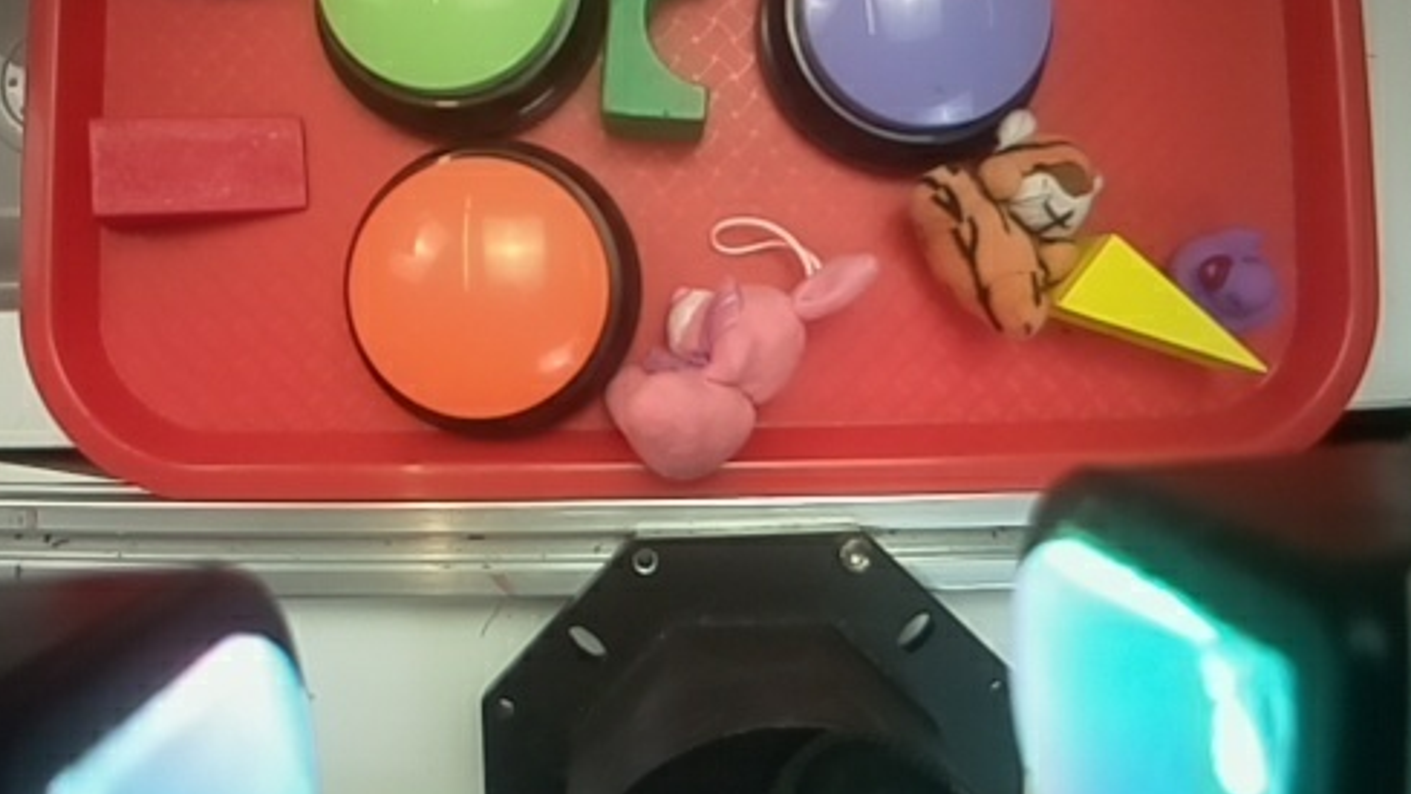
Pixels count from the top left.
[request] If the arm carries something sideways from the toy to the orange button at (480, 284), which direction does it move across the picture, right or left?
[reply] left
[request] Dragging the mouse pointer from the orange button at (480, 284) to the toy in this image, which way would it move, right or left?
[reply] right
